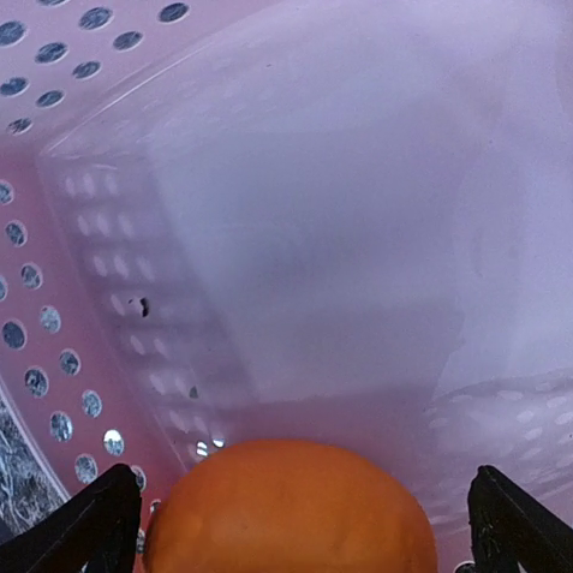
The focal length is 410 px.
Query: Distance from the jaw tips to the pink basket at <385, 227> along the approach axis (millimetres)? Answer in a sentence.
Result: To be level with the pink basket at <385, 227>, the gripper must still advance 49 millimetres.
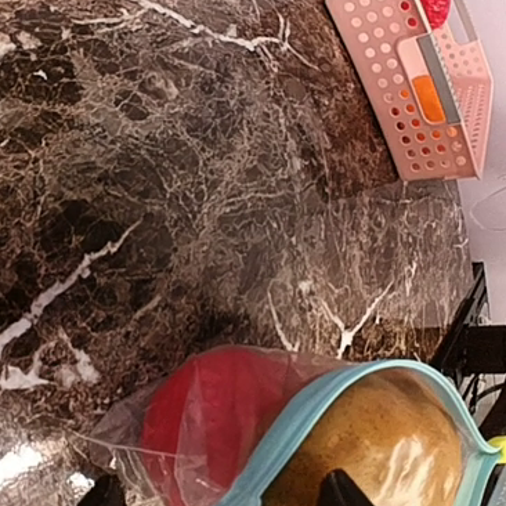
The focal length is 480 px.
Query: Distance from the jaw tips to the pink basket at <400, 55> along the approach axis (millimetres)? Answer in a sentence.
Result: To be level with the pink basket at <400, 55>, the gripper must still advance 330 millimetres.
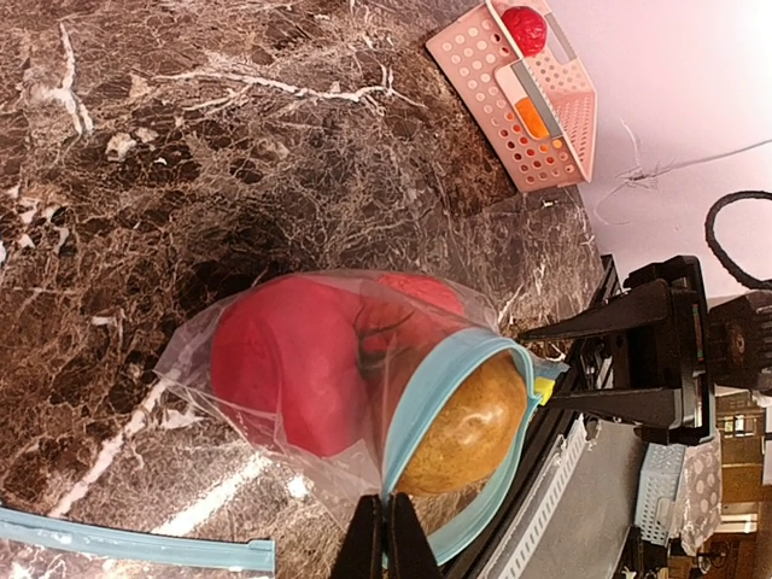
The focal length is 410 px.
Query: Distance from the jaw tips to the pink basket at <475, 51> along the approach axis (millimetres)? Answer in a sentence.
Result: To be level with the pink basket at <475, 51>, the gripper must still advance 328 millimetres.
